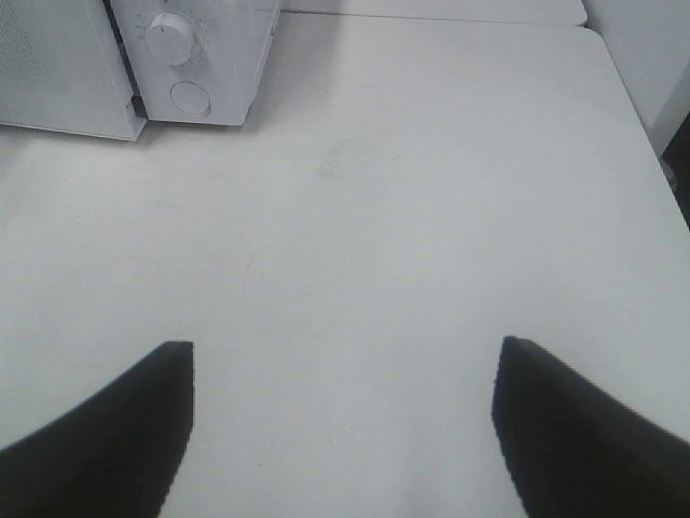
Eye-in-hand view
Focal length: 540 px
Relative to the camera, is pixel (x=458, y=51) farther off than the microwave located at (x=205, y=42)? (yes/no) yes
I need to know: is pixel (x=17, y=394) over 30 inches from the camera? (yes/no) no
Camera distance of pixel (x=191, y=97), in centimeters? 49.2
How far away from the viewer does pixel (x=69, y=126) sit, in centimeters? 52.8
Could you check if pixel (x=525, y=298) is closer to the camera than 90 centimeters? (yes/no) yes
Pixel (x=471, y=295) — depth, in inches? 16.4
